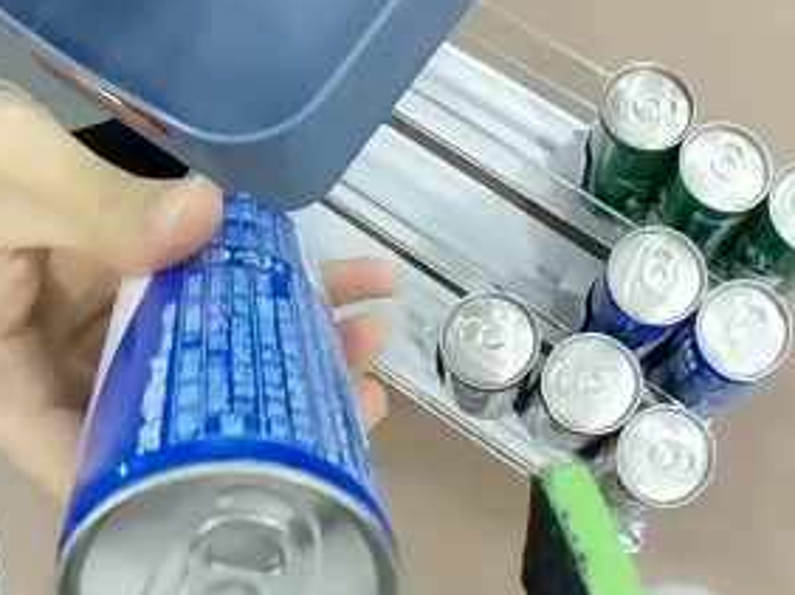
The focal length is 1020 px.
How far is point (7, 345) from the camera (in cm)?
24.3
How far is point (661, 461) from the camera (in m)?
0.47
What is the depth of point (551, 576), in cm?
12.4
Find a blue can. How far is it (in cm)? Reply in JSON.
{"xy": [224, 466], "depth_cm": 12.1}
